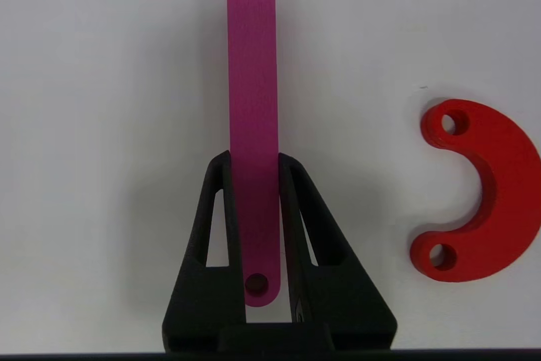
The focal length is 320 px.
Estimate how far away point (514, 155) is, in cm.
12.1
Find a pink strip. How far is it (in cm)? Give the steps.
Position in the image: (253, 90)
Edge pixels: (230, 153), (278, 153)
Apparent span = 278 − 230 = 48 px
Physical span ≈ 1.7 cm
Distance = focal length × physical span / apparent span = 320 × 1.7 / 48 = 11.3 cm
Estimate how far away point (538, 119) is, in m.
0.13
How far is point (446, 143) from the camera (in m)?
0.12
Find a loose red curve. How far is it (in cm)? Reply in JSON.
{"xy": [491, 193], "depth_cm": 12.3}
